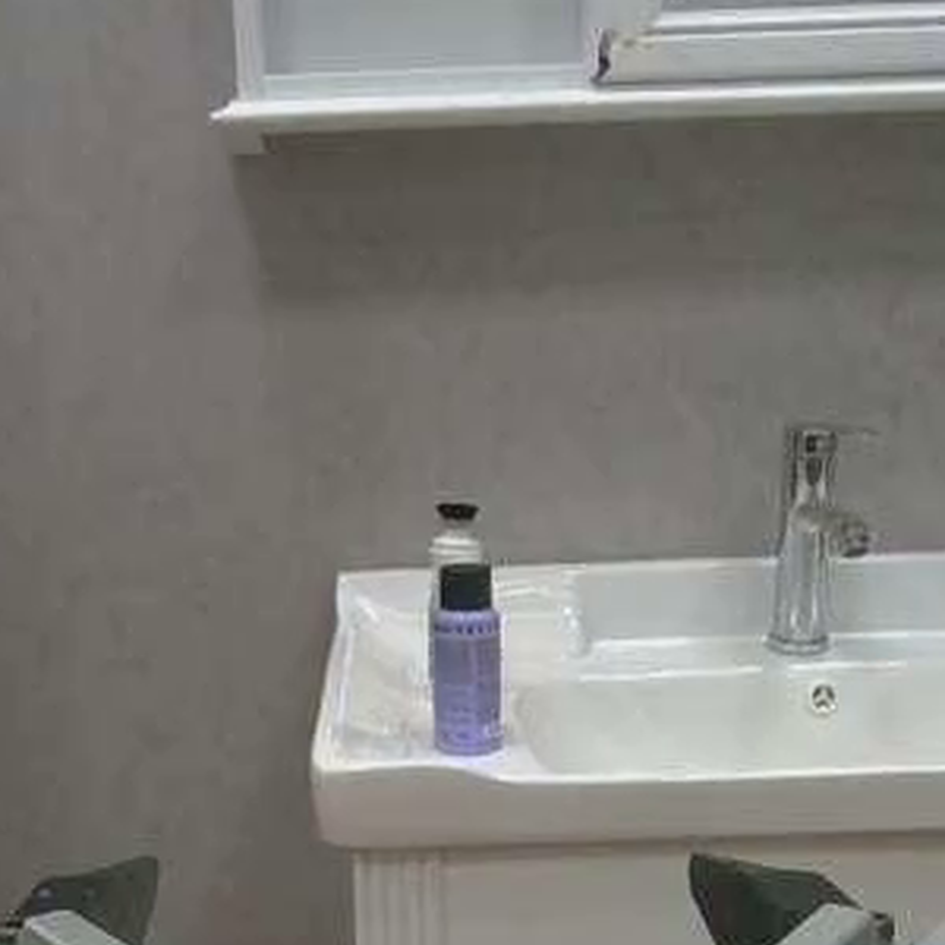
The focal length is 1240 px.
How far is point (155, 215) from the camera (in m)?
1.068
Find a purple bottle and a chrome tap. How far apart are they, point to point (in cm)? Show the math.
Purple bottle: at (461, 622), depth ≈ 78.9 cm
Chrome tap: at (817, 533), depth ≈ 103.1 cm
Offset in the image plane ≈ 32.4 cm
Depth offset = 103.1 − 78.9 = 24.2 cm
Distance = √(offset in the image plane² + depth offset²) = √(32.4² + 24.2²) = 40.4 cm
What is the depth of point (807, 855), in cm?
65.9
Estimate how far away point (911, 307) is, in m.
1.078
